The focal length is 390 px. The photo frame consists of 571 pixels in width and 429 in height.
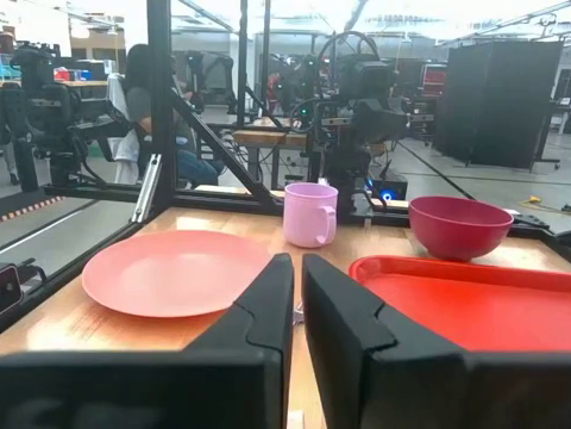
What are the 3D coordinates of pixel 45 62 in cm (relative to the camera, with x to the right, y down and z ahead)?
(-57.7, -36.5, 87.8)

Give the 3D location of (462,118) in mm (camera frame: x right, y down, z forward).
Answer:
(2367, -1289, 5278)

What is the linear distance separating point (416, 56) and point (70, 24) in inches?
175.95

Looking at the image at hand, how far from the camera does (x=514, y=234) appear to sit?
2.421 feet

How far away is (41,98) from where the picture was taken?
837mm

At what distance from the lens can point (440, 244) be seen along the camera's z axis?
1.973ft

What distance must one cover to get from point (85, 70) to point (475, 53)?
4.83 metres

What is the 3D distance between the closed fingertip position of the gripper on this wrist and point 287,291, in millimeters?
29

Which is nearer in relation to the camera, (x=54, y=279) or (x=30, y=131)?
(x=54, y=279)

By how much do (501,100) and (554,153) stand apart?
112.7 centimetres

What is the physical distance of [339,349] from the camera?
0.254 ft

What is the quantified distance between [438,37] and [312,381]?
580.5cm

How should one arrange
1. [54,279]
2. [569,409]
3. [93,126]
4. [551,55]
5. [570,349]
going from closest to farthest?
[569,409] < [570,349] < [54,279] < [93,126] < [551,55]

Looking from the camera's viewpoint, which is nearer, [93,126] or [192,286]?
[192,286]

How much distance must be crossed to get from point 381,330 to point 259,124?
2624mm

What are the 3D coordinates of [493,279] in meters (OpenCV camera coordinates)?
(0.287, 0.090, 0.547)

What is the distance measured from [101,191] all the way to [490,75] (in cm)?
536.2

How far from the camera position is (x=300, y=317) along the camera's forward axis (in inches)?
17.18

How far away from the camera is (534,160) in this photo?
5.14 meters

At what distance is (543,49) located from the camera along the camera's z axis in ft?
15.62

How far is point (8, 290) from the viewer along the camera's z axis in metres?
0.41

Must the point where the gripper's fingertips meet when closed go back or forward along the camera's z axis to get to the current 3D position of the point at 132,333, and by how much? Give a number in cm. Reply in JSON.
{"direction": "forward", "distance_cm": 28.5}

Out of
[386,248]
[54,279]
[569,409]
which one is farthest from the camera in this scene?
[386,248]

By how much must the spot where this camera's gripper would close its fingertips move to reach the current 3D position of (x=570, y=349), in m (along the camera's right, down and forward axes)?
(0.291, 0.122, 0.303)

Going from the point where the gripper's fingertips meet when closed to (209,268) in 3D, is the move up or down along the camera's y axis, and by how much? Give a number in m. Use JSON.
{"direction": "down", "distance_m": 0.059}

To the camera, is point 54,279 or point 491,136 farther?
point 491,136

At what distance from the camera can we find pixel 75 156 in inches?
32.47
